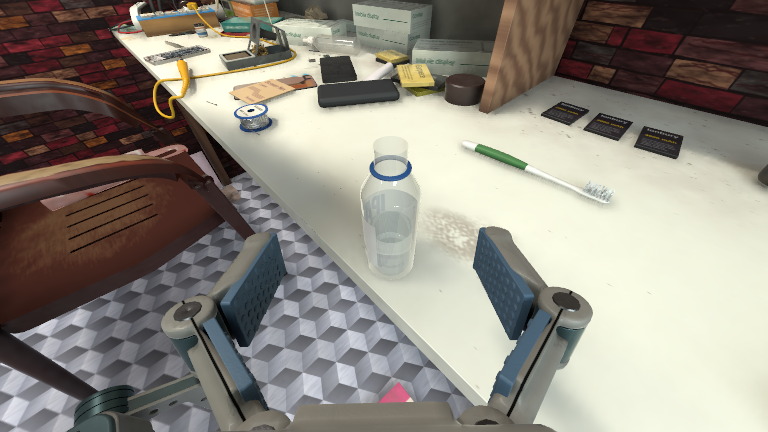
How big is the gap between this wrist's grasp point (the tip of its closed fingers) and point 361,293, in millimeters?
974

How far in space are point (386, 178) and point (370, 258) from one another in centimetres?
8.4

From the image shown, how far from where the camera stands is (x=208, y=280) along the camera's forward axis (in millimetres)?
1116

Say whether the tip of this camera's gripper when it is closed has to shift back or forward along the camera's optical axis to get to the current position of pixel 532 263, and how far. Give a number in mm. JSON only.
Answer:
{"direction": "forward", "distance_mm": 114}

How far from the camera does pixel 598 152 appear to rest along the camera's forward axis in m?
0.37

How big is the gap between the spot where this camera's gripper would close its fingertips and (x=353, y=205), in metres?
0.18

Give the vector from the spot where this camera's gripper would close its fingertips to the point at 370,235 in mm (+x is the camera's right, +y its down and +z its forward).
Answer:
(-8, -2, 67)

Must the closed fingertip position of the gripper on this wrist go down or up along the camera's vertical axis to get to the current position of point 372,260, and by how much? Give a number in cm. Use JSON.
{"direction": "down", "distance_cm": 2.1}

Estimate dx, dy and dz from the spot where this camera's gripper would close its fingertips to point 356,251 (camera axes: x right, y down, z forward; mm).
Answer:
(-24, 18, 127)

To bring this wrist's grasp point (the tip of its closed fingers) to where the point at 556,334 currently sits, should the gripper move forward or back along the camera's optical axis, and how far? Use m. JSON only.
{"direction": "back", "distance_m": 0.051}

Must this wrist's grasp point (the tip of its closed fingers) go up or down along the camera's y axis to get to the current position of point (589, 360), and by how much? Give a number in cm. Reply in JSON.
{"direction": "down", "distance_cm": 8.6}

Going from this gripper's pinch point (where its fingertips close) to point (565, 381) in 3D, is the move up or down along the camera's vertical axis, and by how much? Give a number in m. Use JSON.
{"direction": "down", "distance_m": 0.096}

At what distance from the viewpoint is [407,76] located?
0.53m

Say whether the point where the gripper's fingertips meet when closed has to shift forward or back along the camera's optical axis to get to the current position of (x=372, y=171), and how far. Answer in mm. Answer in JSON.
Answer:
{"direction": "forward", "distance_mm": 39}

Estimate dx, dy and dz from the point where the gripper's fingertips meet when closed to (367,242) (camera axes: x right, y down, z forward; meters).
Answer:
(-0.011, 0.004, 0.079)

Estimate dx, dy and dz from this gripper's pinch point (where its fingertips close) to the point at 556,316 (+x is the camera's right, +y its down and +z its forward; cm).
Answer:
(5.6, 1.4, -5.2)

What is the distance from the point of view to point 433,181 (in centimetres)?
33.6

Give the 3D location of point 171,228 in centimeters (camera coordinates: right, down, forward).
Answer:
(-58.2, 3.4, 73.9)
